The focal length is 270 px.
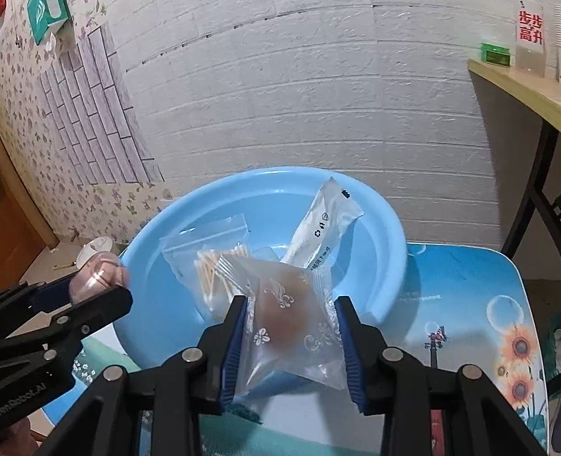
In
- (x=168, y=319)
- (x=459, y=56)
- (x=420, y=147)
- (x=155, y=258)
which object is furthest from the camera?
(x=420, y=147)

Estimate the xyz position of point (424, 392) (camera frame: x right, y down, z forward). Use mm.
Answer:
(36, 42, 53)

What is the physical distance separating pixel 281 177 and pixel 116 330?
23.5cm

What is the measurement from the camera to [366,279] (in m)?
0.229

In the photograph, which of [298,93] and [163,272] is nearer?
[163,272]

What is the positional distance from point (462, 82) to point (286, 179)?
0.456m

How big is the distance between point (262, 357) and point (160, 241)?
0.702 ft

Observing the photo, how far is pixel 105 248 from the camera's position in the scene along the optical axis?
105.1 cm

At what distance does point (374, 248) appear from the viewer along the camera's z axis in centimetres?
22.3

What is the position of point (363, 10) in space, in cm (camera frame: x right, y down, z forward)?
(15.7, -42.8, 39.0)

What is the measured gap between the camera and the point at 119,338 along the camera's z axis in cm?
16.4

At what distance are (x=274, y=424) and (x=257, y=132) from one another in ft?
2.047

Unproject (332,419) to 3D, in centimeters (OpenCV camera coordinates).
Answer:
(4.1, 15.5, 17.8)

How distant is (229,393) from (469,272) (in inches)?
11.83

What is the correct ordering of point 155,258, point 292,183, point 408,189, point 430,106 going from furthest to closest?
point 408,189 > point 430,106 > point 292,183 > point 155,258

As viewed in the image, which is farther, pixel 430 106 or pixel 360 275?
pixel 430 106

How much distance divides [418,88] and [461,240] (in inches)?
17.85

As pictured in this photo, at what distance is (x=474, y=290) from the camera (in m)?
0.238

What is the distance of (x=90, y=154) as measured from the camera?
91.0 centimetres

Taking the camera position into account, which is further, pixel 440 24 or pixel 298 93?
pixel 298 93

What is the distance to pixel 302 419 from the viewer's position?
0.183 m

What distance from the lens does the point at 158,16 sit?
487 mm

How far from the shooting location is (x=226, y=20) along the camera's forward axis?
1.555ft
